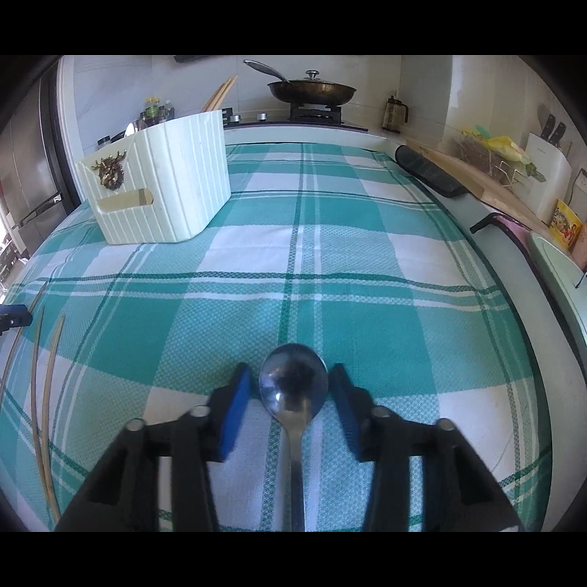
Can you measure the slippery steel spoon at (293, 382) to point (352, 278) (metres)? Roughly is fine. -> 0.10
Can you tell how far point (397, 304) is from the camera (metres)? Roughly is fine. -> 0.16
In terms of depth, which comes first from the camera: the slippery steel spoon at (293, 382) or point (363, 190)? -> slippery steel spoon at (293, 382)
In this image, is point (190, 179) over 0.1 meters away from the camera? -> Yes.
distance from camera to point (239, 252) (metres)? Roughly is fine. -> 0.19
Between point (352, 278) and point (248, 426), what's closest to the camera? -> point (248, 426)
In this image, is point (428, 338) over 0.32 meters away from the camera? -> No.
